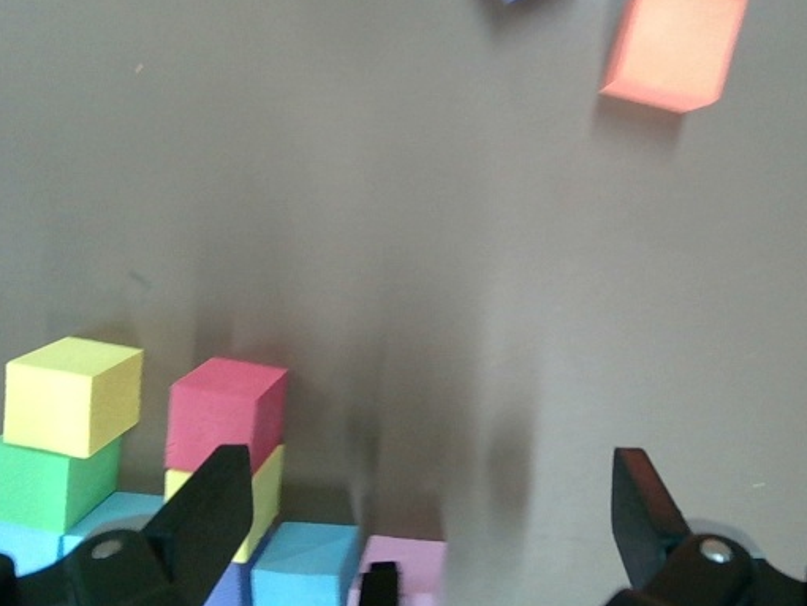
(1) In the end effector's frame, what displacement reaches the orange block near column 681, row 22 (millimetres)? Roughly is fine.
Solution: right 134 / up 178 / forward 210
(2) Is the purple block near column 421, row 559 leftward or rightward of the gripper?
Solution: left
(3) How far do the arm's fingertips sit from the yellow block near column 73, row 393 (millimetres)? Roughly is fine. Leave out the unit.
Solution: 366
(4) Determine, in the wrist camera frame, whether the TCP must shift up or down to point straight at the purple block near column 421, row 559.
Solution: down
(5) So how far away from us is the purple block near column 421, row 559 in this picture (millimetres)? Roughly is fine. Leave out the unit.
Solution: 449
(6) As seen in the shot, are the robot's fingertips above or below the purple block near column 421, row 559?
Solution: above
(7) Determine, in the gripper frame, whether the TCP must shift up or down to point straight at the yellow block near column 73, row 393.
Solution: down
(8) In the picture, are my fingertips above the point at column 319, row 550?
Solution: yes
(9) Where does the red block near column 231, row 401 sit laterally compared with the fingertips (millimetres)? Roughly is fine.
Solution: left 151
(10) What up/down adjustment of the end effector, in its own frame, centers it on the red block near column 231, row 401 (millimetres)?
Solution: down 61
